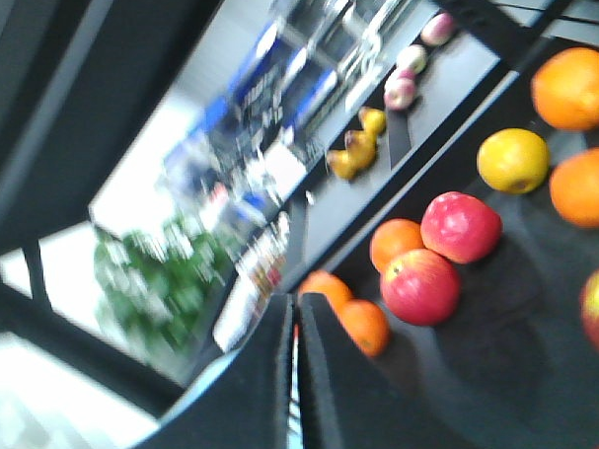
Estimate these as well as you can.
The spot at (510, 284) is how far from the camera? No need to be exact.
56 centimeters
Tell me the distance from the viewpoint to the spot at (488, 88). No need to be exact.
84 centimeters
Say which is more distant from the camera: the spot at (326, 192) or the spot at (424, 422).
the spot at (326, 192)
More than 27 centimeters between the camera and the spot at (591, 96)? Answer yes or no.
yes
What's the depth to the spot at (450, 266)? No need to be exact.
62 centimeters
